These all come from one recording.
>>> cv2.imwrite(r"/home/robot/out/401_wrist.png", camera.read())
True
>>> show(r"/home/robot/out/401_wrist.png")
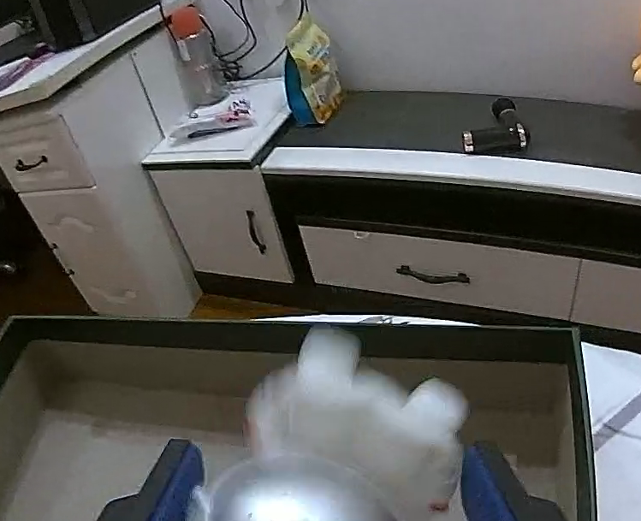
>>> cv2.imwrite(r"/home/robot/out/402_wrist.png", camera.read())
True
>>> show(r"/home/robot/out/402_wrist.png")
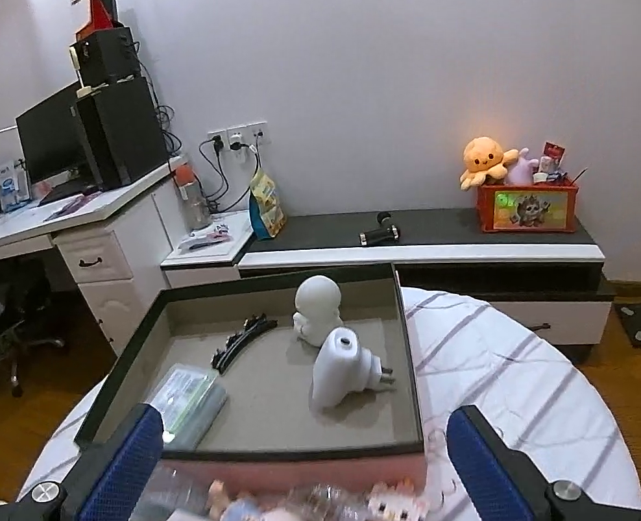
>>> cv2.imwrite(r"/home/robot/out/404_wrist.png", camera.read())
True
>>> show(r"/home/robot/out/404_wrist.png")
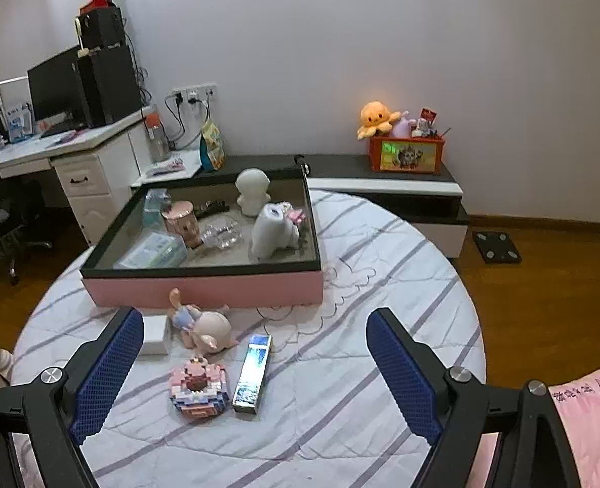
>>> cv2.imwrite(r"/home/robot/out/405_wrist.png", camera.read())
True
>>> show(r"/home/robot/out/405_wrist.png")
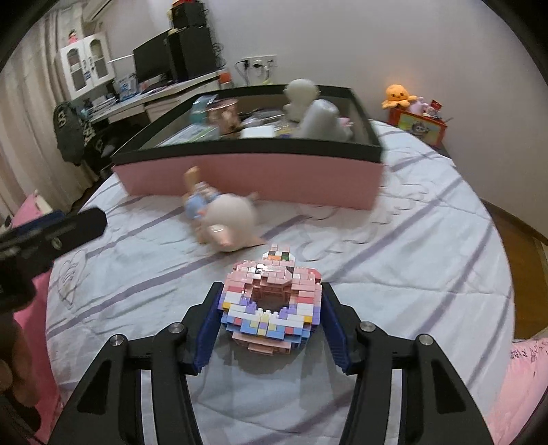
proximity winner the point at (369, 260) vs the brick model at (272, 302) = The brick model at (272, 302)
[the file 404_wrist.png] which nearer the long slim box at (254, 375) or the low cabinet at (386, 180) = The long slim box
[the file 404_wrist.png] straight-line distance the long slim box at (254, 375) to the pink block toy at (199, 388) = 5 cm
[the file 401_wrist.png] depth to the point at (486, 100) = 110 cm
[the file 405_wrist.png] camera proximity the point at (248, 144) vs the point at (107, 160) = The point at (248, 144)
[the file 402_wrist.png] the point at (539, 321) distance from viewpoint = 112 cm
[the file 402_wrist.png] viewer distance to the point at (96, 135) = 118 cm
